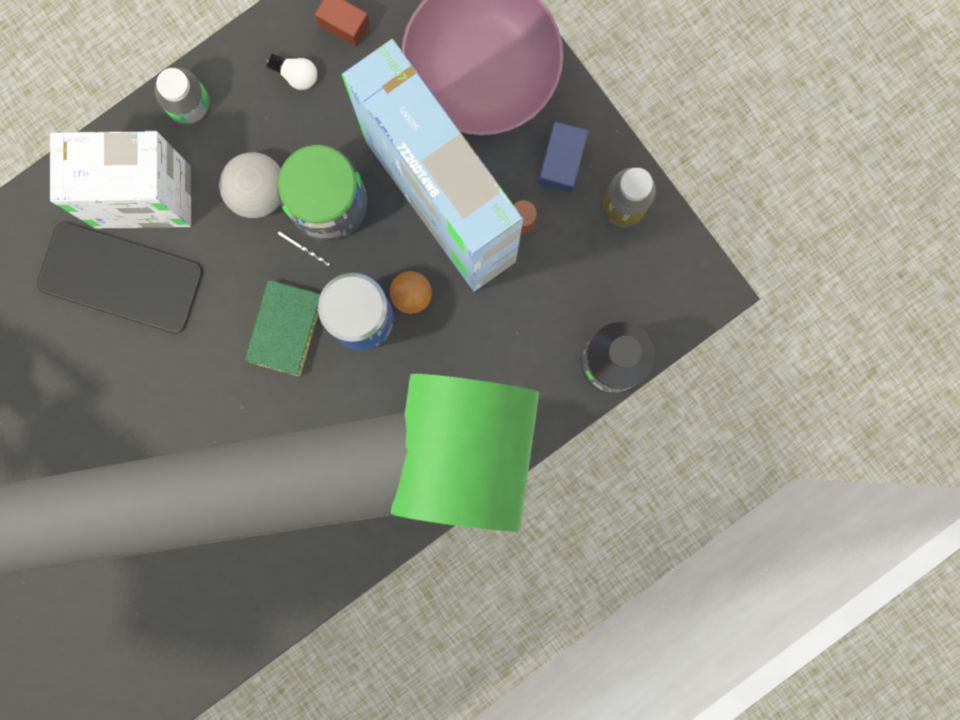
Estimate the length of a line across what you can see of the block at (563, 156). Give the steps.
Physical size ≈ 6.6 cm
Endpoints: (555, 188), (571, 126)
Apparent size = √((571 − 555)² + (188 − 126)²) = 64 px
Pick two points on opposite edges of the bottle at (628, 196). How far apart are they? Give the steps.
Physical size ≈ 4.3 cm
Endpoints: (609, 187), (648, 206)
Apparent size = √((648 − 609)² + (206 − 187)²) = 43 px
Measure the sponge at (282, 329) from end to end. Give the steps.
Physical size ≈ 8.6 cm
Endpoints: (272, 368), (295, 287)
Apparent size = √((295 − 272)² + (368 − 287)²) = 84 px
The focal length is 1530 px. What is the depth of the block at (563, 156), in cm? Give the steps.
Depth = focal length × physical size / apparent size = 1530 × 6.6 / 64 = 157.8 cm
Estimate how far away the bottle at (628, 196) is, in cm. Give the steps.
Depth = focal length × physical size / apparent size = 1530 × 4.3 / 43 = 153.0 cm
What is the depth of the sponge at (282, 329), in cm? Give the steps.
Depth = focal length × physical size / apparent size = 1530 × 8.6 / 84 = 156.6 cm
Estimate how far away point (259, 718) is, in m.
2.160
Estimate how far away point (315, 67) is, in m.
1.592
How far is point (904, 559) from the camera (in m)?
1.318
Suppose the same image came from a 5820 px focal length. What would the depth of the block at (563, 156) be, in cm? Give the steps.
Depth = focal length × physical size / apparent size = 5820 × 6.6 / 64 = 600.2 cm
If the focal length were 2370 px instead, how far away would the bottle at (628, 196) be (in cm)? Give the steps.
Depth = focal length × physical size / apparent size = 2370 × 4.3 / 43 = 237.0 cm
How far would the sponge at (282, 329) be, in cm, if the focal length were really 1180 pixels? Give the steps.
Depth = focal length × physical size / apparent size = 1180 × 8.6 / 84 = 120.8 cm
